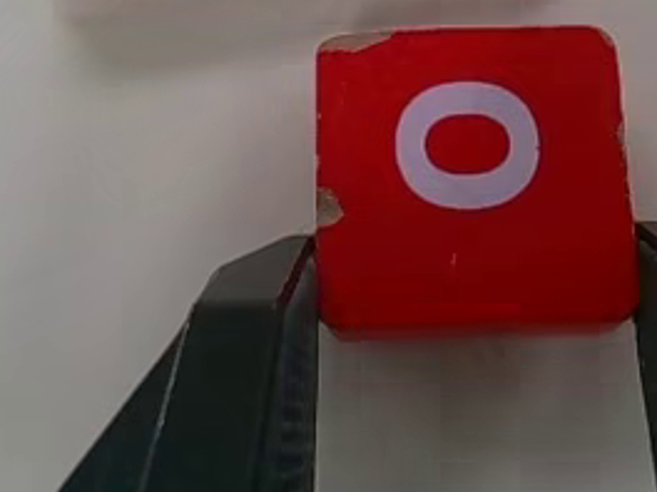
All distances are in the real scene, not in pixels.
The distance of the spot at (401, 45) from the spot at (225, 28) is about 1 in.
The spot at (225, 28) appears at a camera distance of 4 in.
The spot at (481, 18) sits 4 in from the camera.
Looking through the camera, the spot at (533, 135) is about 4 in away.
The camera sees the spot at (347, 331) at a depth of 4 in.
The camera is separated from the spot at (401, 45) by 4 in.
